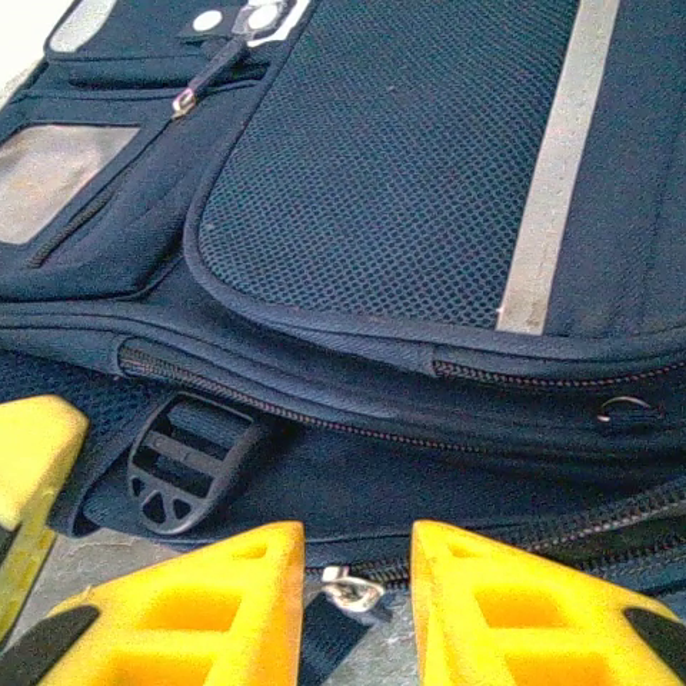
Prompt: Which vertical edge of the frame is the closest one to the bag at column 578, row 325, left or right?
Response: right

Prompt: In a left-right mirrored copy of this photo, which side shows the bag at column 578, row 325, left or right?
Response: left

